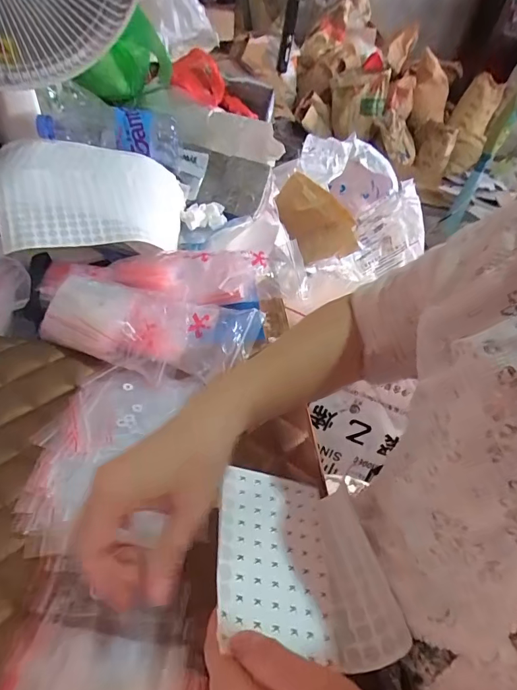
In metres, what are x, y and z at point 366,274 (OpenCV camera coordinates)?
(0.432, -0.283, 1.655)

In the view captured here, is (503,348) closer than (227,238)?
Yes

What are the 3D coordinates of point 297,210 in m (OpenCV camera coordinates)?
(0.120, -0.417, 1.289)

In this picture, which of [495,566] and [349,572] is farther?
[349,572]

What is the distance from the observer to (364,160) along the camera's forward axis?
5.691ft

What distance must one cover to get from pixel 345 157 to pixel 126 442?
1466 mm

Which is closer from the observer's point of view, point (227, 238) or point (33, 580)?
point (33, 580)

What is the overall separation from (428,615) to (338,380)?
0.587 ft

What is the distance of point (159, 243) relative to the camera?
2.200ft

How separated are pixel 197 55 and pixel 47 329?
60.3cm

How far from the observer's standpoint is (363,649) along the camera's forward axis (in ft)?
0.87

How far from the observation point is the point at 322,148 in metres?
1.46

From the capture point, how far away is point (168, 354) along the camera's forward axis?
442mm

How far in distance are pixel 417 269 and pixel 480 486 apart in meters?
0.17

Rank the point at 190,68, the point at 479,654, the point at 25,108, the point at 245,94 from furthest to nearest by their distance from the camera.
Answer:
the point at 245,94 → the point at 190,68 → the point at 25,108 → the point at 479,654

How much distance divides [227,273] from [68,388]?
208 millimetres

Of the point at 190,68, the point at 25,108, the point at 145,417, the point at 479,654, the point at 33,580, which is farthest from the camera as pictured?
the point at 190,68

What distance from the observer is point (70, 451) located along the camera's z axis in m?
0.36

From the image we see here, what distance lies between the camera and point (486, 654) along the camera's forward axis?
193 mm

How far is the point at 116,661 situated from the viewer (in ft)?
0.87

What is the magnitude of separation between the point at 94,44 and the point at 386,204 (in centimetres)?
120.9

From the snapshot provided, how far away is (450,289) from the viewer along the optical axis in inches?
9.99

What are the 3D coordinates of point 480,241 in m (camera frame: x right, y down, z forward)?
(0.138, -0.065, 0.258)
